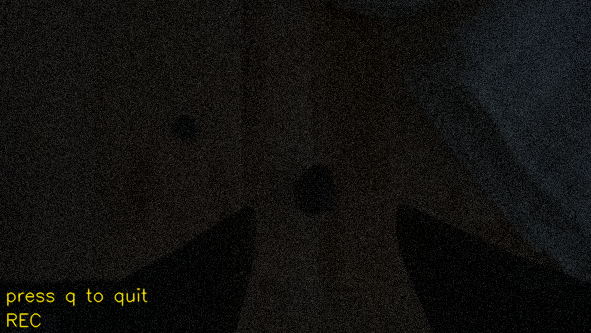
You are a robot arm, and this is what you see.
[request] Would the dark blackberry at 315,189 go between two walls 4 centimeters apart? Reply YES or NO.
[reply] YES
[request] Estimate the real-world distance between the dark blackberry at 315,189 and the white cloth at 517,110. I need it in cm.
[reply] 10.8 centimeters
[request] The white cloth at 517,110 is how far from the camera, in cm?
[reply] 14.8 centimeters
